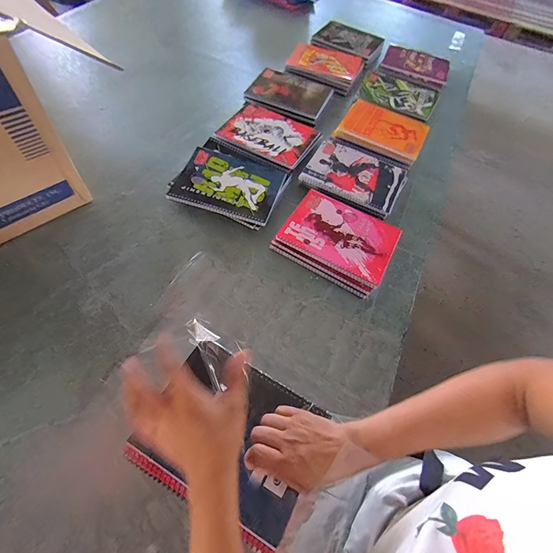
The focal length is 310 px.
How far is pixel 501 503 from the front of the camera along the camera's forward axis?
21.6cm

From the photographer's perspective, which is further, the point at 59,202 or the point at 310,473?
the point at 59,202

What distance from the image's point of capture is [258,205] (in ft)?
1.971

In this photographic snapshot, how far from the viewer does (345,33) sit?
1028 millimetres

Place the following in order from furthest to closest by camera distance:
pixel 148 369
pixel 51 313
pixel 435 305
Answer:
pixel 435 305, pixel 51 313, pixel 148 369

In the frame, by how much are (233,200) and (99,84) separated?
604mm

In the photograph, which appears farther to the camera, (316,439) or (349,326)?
(349,326)

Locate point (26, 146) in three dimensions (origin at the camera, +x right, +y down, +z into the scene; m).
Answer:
(-0.376, -0.195, 0.469)

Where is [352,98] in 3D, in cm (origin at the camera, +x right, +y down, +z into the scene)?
(20.8, -48.4, 85.0)

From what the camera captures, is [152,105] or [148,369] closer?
[148,369]

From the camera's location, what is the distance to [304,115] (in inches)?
30.88

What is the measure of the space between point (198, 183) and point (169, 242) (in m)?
0.138

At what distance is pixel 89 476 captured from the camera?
0.391 metres

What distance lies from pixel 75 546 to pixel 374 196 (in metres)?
0.701

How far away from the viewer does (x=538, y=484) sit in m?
0.220

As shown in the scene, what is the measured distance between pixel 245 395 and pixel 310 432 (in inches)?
3.49

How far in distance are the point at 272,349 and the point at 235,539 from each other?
247 millimetres

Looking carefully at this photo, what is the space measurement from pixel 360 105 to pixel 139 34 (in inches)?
32.53

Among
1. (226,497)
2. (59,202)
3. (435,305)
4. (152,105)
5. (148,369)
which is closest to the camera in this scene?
(226,497)

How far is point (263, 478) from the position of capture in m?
0.352

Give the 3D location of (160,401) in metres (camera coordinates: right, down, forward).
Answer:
(-0.114, 0.122, 0.307)

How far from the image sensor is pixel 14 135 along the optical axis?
17.76 inches

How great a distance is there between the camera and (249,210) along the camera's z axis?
59.2 cm
